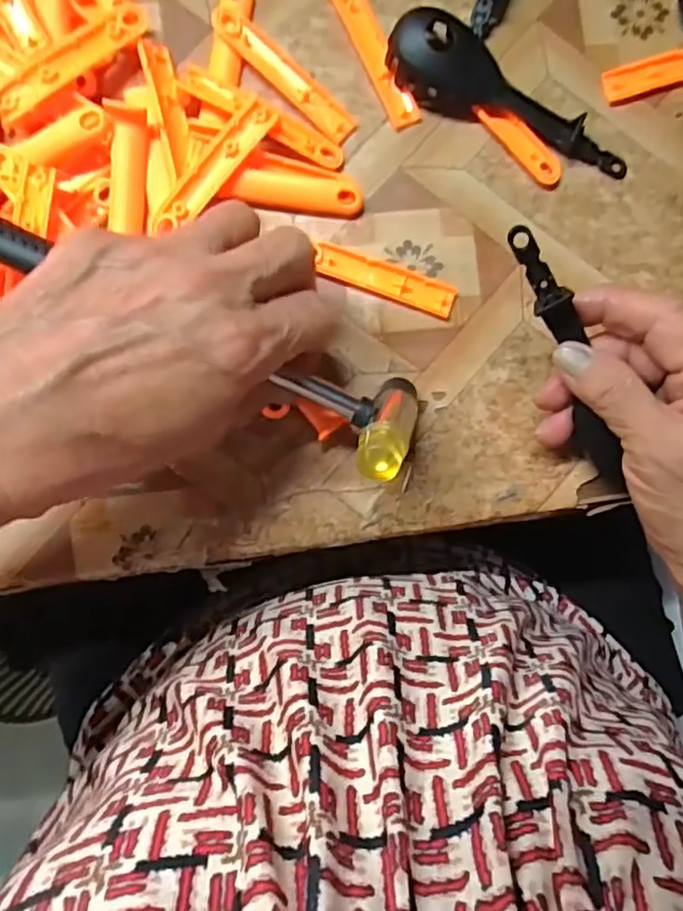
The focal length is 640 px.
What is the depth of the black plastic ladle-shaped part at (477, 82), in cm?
30.2
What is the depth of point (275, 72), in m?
0.291
